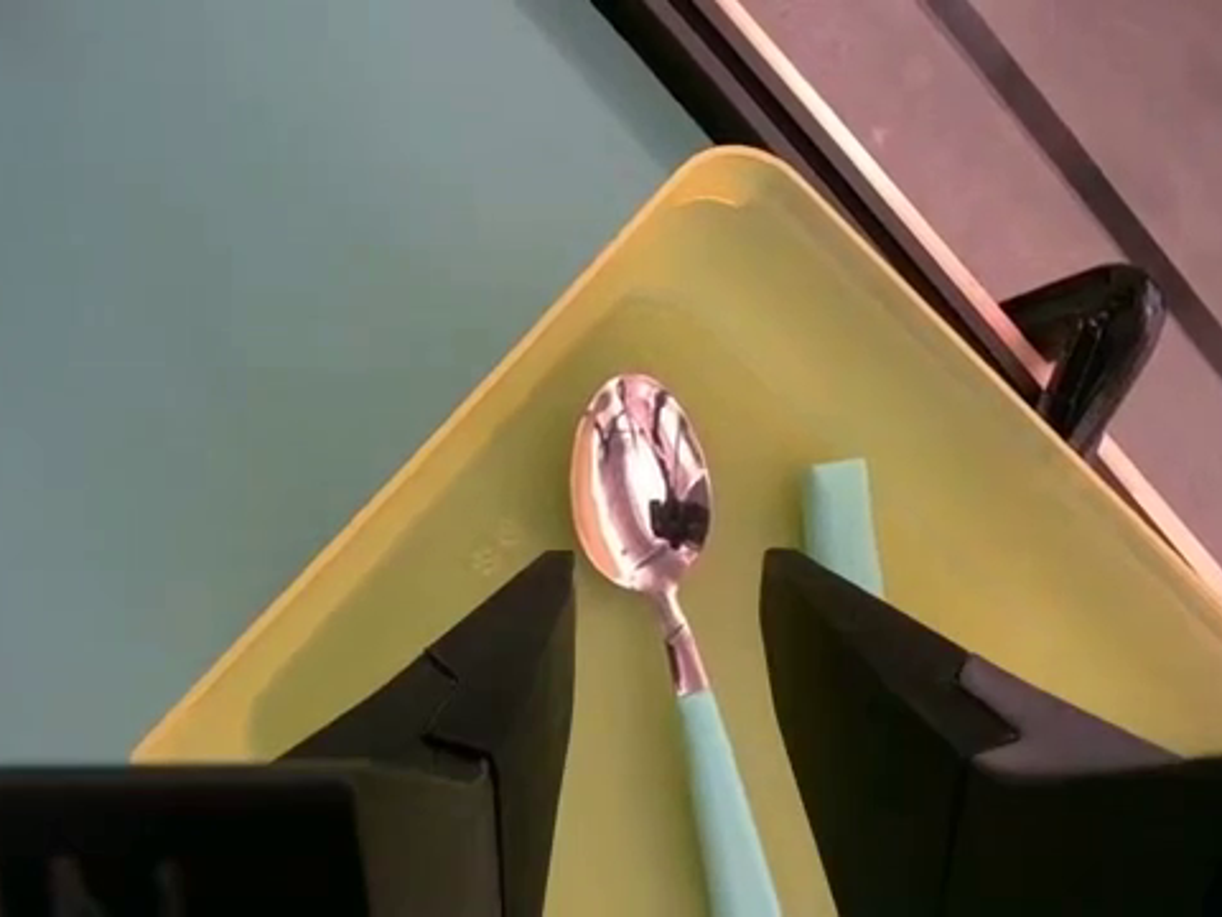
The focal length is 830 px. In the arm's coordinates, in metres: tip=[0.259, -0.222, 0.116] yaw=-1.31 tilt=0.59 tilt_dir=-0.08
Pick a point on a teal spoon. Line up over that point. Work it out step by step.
Teal spoon: at (663, 546)
Going straight down, the gripper lands at: (555, 613)
Error right in the picture ~ 0.020 m
Error up in the picture ~ 0.014 m
Picture right, in the arm's axes = (cos(yaw), sin(yaw)) = (cos(-1.31), sin(-1.31)) = (0.258, -0.966)
Picture up, in the arm's axes = (-sin(yaw), cos(yaw)) = (0.966, 0.258)
Move = error right * picture right + error up * picture up = 0.020 * (0.258, -0.966) + 0.014 * (0.966, 0.258) = (0.019, -0.016) m
New position = tip + move = (0.259, -0.222) + (0.019, -0.016) = (0.278, -0.238) m
Distance to move = sqrt(0.019**2 + (-0.016)**2) = 0.025 m
Lined up to begin with (within 0.02 m)? 0.025 >= 0.02, so no
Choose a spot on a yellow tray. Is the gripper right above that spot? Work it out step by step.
Yellow tray: at (945, 513)
Going straight down, the gripper lands at: (555, 613)
Error right in the picture ~ 0.113 m
Error up in the picture ~ 0.029 m
Picture right, in the arm's axes = (cos(yaw), sin(yaw)) = (cos(-1.31), sin(-1.31)) = (0.258, -0.966)
Picture up, in the arm's axes = (-sin(yaw), cos(yaw)) = (0.966, 0.258)
Move = error right * picture right + error up * picture up = 0.113 * (0.258, -0.966) + 0.029 * (0.966, 0.258) = (0.057, -0.102) m
New position = tip + move = (0.259, -0.222) + (0.057, -0.102) = (0.316, -0.324) m
Distance to move = sqrt(0.057**2 + (-0.102)**2) = 0.117 m
Lined up (within 0.02 m)? 0.117 >= 0.02, so no
